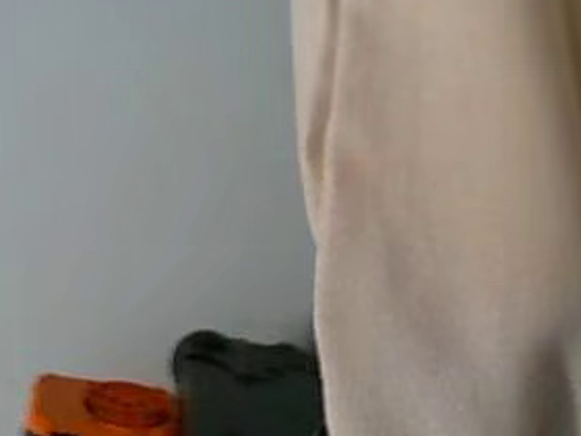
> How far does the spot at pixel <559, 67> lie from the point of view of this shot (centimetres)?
7
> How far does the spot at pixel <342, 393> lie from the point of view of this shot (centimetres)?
7
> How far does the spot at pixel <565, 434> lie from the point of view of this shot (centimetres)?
7
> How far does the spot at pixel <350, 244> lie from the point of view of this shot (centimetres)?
7
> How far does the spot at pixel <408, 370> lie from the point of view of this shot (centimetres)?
7
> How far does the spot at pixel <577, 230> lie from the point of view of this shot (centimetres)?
6
